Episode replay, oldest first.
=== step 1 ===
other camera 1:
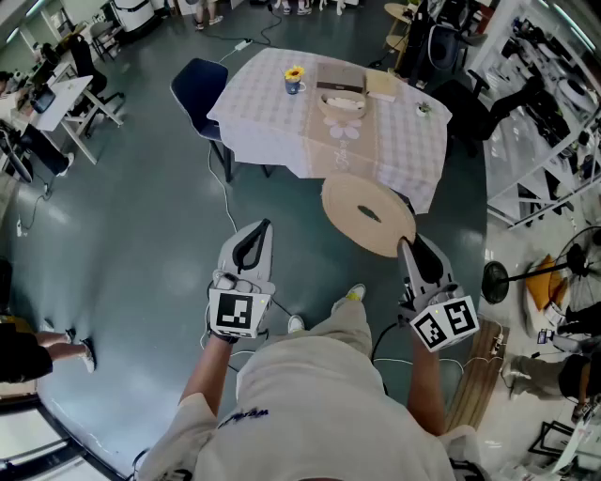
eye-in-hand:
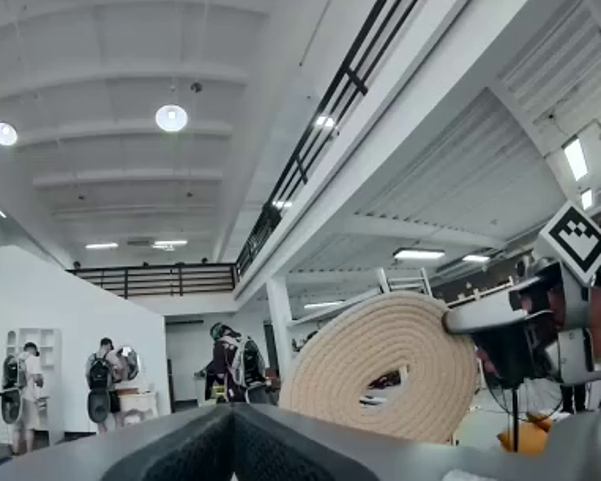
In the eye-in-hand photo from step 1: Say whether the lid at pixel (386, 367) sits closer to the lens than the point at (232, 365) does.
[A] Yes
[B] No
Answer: A
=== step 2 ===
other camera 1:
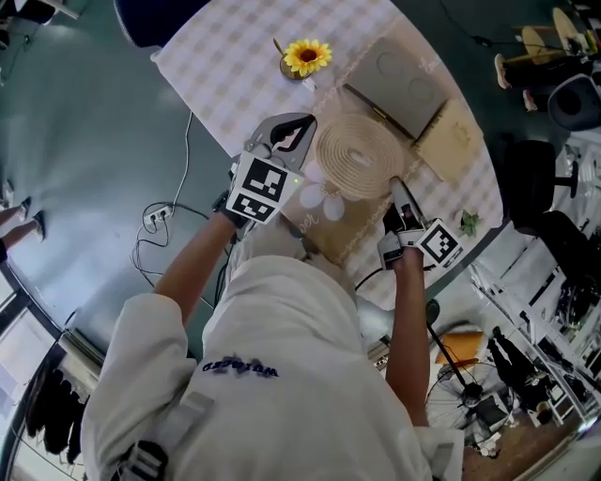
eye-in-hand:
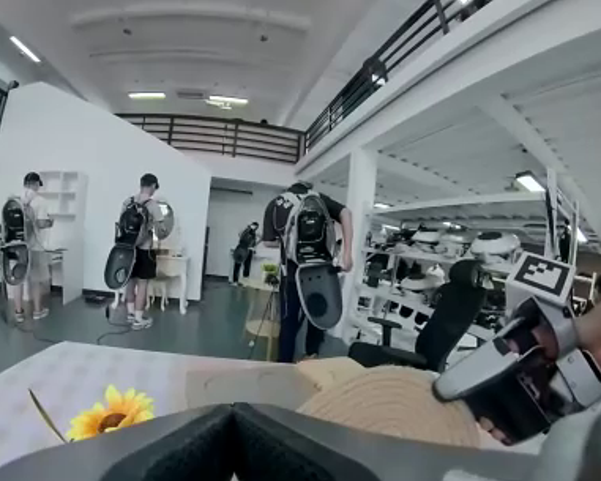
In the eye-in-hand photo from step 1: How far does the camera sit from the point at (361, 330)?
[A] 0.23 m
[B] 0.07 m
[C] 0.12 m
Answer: A
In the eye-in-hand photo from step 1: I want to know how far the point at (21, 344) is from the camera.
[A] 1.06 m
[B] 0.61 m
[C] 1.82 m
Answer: C
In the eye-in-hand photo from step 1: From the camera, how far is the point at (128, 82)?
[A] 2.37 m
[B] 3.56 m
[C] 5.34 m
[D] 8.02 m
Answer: B
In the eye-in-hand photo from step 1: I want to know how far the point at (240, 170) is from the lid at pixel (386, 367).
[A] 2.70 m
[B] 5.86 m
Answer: B
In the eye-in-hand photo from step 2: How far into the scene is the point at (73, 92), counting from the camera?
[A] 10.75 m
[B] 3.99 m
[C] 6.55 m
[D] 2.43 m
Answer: B
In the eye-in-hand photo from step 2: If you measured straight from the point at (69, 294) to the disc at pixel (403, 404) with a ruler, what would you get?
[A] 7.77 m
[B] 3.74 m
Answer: B
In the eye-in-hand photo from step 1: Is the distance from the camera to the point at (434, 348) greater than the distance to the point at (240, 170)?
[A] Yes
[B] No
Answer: B
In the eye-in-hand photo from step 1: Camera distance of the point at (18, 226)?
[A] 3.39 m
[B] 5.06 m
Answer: A
